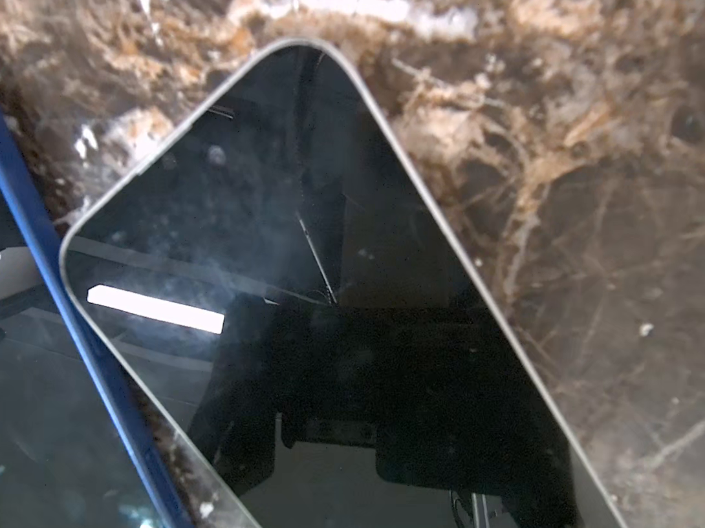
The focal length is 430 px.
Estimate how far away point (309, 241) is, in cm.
8.3
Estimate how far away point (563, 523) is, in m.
0.095
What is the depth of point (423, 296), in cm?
8.4
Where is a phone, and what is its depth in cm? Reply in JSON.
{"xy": [270, 276], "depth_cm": 8.6}
